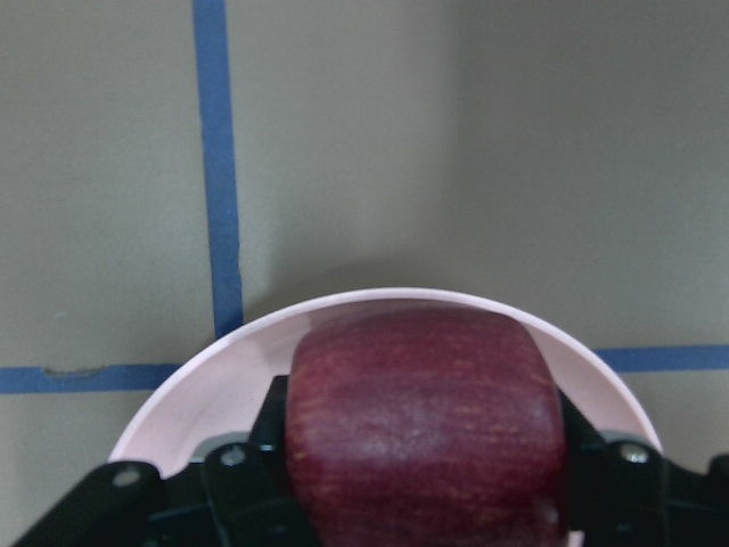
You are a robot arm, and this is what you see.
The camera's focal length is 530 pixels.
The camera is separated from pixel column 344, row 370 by 0.12 meters.
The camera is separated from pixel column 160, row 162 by 0.17 meters.
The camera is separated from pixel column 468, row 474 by 0.11 meters.
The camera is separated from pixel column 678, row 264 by 0.19 meters.
